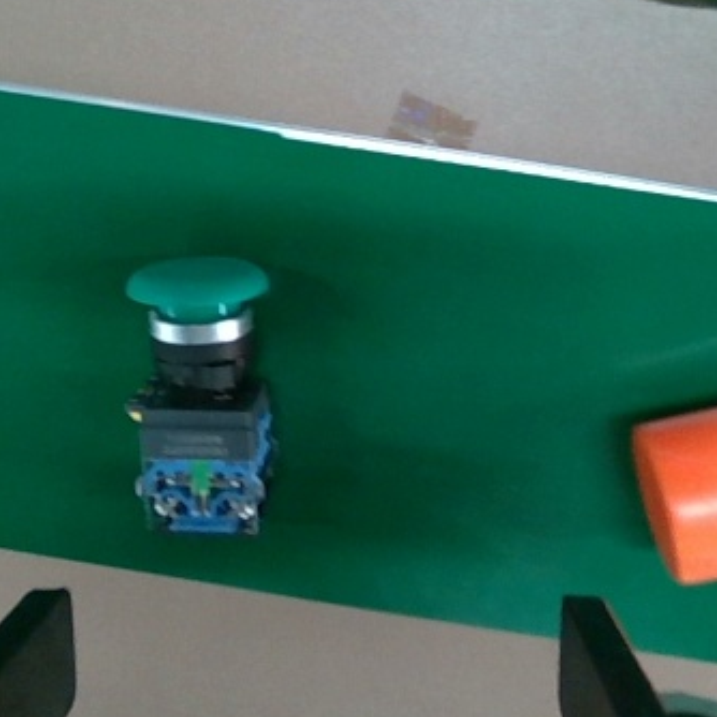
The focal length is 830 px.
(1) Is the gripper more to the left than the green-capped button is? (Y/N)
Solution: N
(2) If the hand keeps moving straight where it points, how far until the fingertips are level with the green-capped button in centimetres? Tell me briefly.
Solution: To be level with the green-capped button, the gripper must still advance 7.5 cm.
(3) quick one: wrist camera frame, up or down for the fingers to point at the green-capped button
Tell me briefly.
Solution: In the gripper's camera frame, the direction toward the green-capped button is up.
